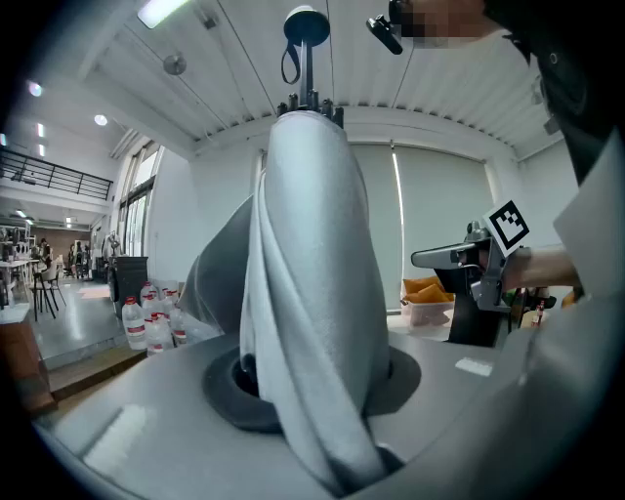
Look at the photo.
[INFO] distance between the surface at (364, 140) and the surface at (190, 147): 2.52 m.
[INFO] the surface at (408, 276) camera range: 1.55 m.
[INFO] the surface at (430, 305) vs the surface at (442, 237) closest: The surface at (430, 305).
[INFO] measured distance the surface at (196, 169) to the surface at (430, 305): 3.45 m.
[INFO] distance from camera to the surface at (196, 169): 1.72 m.
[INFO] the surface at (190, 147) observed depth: 1.58 m.
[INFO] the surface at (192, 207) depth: 1.70 m.
